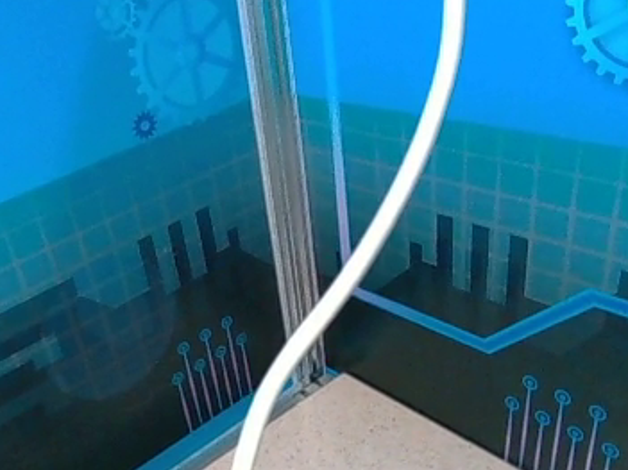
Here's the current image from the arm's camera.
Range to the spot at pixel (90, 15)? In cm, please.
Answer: Around 68.6 centimeters.
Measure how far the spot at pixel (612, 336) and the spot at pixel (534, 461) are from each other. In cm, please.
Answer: Straight line: 20.7 centimeters.
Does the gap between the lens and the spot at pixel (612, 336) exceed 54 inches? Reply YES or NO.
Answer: NO.
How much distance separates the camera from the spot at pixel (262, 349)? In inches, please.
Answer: The depth is 39.4 inches.
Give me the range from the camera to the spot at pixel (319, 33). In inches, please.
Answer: 31.7 inches.
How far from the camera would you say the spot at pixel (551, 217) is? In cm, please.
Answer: 69.3 centimeters, roughly.
